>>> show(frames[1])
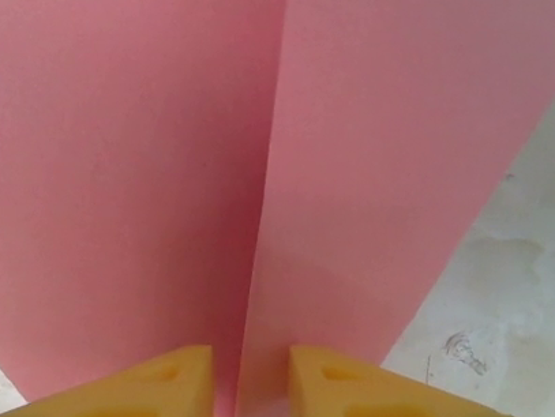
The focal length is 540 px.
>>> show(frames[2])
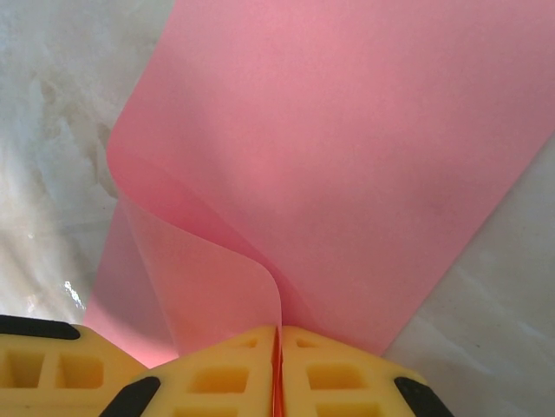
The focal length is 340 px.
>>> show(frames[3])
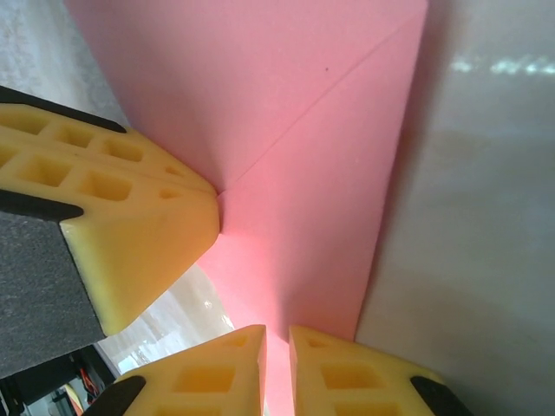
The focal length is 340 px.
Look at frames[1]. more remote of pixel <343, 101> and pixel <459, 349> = Pixel <459, 349>.
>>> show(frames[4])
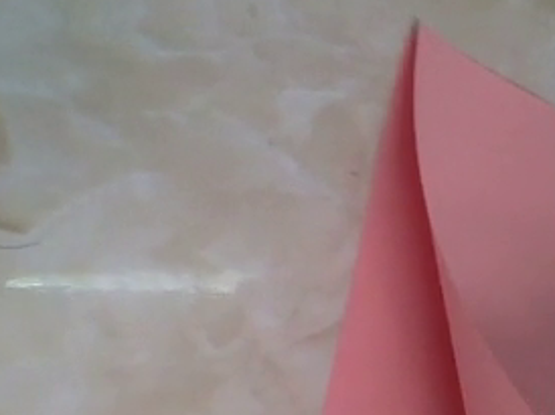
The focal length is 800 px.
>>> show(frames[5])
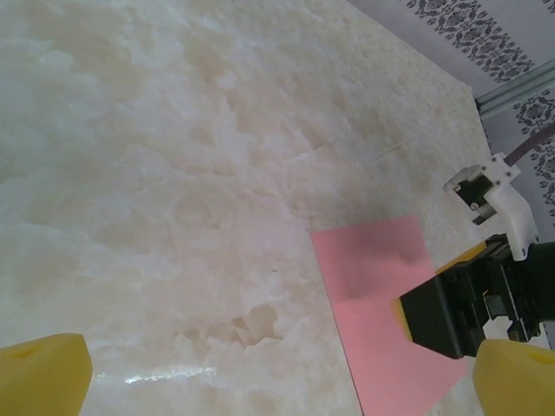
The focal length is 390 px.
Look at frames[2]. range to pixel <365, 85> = 7.2 cm.
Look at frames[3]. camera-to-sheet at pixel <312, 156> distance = 7.0 cm.
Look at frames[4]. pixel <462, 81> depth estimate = 25.4 cm.
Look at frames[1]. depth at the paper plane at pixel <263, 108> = 10.4 cm.
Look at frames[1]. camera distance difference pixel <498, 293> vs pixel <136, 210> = 3.1 cm.
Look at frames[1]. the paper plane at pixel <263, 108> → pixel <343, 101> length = 1.6 cm.
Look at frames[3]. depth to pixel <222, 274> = 11.1 cm.
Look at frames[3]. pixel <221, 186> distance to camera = 9.6 cm.
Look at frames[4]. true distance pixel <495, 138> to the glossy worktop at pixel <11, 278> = 16.0 cm.
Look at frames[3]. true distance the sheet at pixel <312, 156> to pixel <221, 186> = 3.5 cm.
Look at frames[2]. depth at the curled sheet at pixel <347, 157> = 7.6 cm.
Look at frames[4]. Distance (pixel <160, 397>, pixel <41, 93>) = 7.4 cm.
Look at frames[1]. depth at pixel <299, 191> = 10.9 cm.
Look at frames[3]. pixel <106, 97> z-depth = 13.2 cm.
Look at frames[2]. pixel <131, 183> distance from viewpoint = 10.8 cm.
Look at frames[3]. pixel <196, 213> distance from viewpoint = 8.6 cm.
